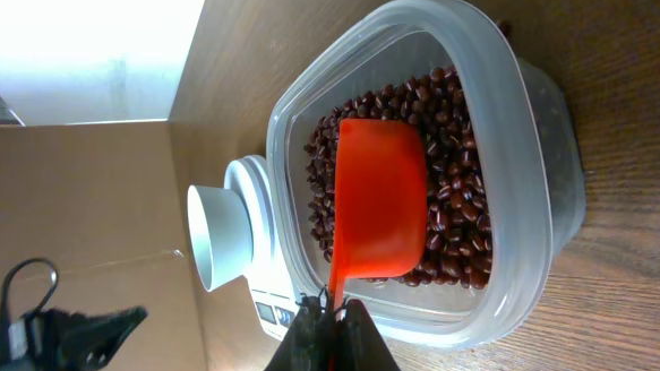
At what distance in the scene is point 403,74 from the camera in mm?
158

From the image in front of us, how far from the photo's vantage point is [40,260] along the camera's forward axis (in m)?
0.98

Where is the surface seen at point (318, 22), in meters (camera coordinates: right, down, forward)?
(-0.009, -0.136, 0.303)

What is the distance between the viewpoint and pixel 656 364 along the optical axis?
0.13 metres

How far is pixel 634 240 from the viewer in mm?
129

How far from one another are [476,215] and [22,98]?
42.06 inches

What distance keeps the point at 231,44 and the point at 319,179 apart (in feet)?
1.24

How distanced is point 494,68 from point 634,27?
0.07m

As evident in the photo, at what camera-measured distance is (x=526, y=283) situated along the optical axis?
93 mm

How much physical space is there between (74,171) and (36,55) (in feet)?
1.46

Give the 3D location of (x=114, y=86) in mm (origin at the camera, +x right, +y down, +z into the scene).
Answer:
(-512, -236, 882)

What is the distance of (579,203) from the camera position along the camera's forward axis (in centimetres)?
13.7

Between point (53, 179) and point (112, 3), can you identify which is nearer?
point (112, 3)

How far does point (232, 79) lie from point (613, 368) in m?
0.51

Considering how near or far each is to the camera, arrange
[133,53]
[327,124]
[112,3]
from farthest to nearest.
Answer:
[133,53] > [112,3] > [327,124]

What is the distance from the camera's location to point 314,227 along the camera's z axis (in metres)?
0.22

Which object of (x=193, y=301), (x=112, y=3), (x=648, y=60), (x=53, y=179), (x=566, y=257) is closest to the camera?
(x=648, y=60)

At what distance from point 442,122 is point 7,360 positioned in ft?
1.31

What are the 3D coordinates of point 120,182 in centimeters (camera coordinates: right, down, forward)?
(-62.1, -0.9, 110.1)

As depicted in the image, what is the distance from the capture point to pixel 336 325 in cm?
8.1

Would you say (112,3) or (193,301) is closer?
(112,3)

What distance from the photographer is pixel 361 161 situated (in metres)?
0.13

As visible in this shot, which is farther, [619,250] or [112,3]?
[112,3]
